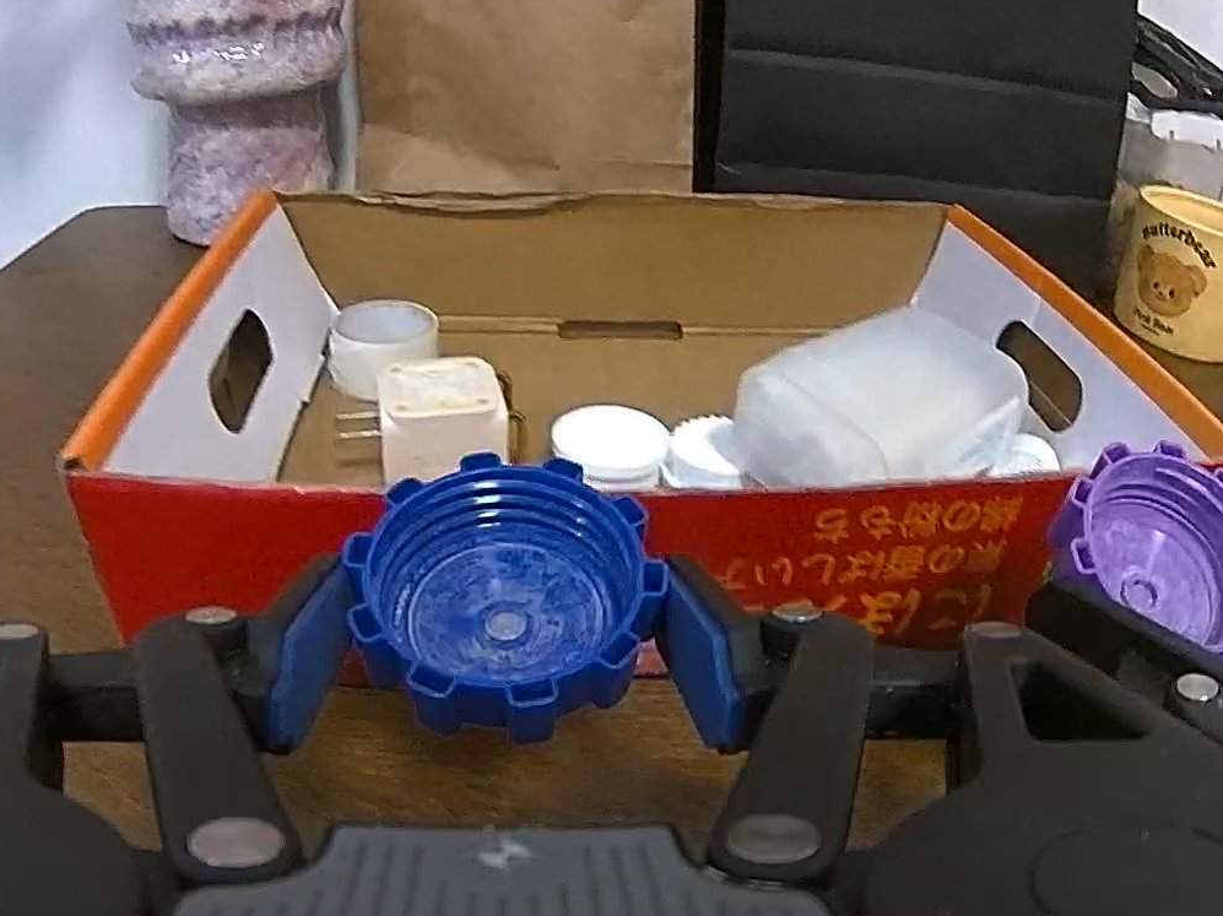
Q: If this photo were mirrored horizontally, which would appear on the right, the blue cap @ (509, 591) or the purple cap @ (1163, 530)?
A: the blue cap
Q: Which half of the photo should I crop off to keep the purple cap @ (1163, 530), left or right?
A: left
